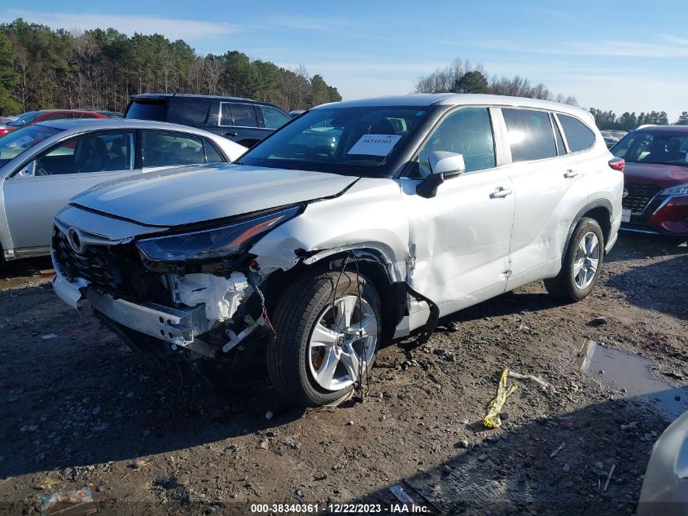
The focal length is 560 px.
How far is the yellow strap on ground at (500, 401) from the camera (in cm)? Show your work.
Opposite edges: (509, 370), (485, 427)
Physical size ~ 39.6 cm
Apparent size = sqrt((509 - 485)**2 + (427 - 370)**2) = 62 px
Depth = focal length * physical size / apparent size = 560 * 39.6 / 62 = 357.7 cm
